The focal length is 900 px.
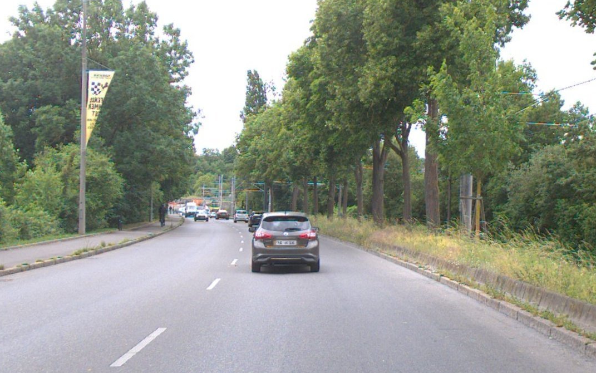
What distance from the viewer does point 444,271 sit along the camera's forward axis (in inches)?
792

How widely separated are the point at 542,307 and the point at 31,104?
181 feet

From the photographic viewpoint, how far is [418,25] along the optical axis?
115ft

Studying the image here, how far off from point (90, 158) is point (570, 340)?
1702 inches

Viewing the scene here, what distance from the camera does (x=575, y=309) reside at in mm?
11897

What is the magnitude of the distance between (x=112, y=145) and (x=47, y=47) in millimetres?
7822

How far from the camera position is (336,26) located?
36852mm

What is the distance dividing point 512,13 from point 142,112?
34312mm

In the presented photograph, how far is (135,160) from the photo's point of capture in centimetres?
6215

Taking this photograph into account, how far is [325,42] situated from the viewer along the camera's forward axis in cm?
3687

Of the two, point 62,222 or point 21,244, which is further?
point 62,222

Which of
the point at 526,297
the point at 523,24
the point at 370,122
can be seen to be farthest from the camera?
the point at 370,122

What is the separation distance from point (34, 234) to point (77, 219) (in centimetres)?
1100

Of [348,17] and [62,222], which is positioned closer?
[348,17]

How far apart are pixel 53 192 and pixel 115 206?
17.0 meters

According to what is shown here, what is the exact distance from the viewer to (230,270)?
24071 mm

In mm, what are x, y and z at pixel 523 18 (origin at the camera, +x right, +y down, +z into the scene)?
(8868, -6286, 34948)

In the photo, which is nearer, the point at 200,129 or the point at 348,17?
the point at 348,17

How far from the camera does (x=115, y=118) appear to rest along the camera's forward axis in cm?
7128

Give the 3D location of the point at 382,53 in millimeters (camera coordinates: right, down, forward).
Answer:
(3236, -4828, 34189)

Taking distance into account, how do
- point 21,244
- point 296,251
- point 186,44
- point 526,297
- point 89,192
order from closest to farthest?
1. point 526,297
2. point 296,251
3. point 21,244
4. point 89,192
5. point 186,44

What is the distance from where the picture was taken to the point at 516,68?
75.3 meters

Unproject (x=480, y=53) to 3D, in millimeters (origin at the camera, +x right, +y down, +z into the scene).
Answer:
(6063, -4206, 29607)
